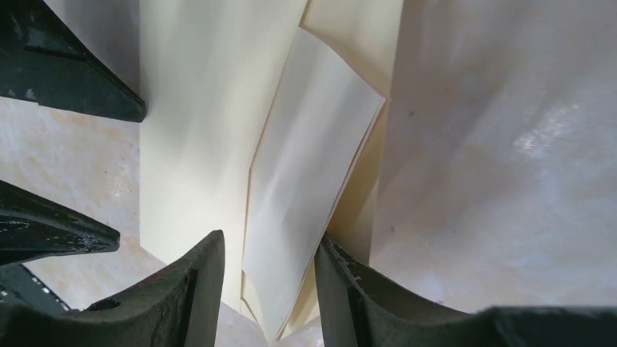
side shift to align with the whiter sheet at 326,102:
2.1cm to the right
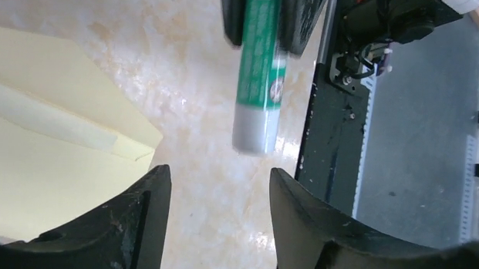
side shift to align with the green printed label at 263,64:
1.8cm to the right
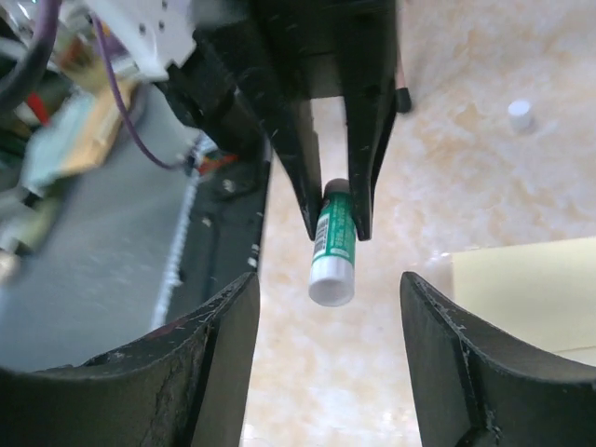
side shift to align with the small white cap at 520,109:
17.1cm to the right
